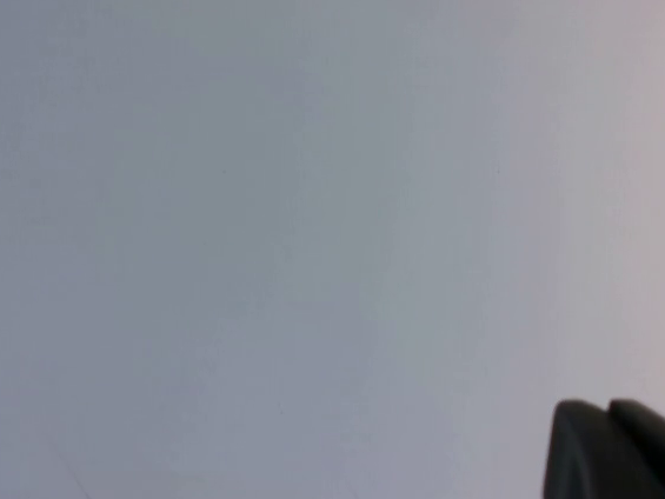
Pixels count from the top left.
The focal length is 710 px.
How much distance separates the camera from point (6, 12) (inches)? Number only. -> 13.9
Compute the norm of the vector from point (68, 141) to point (348, 264). I need it in inches. Number only. -> 6.1
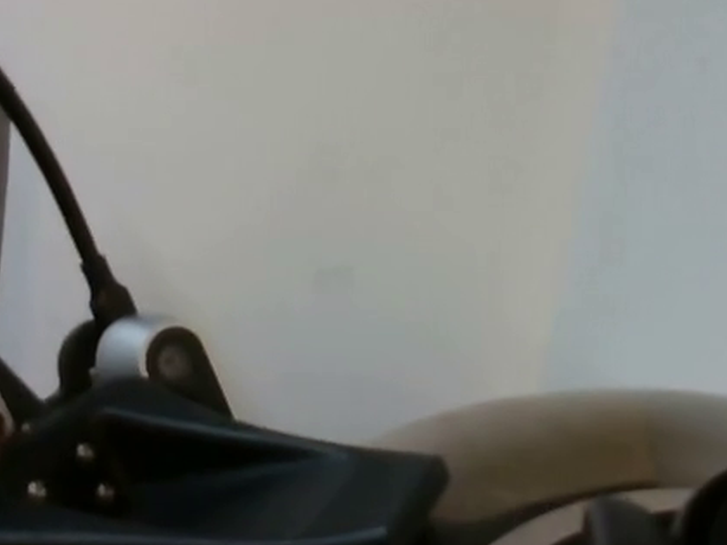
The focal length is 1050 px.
How much distance separates the camera from point (189, 63) (inches)? Number only. -> 26.4
Compute the norm of the vector from point (421, 208) to point (137, 217). I need it in inches. Number only. -> 7.4
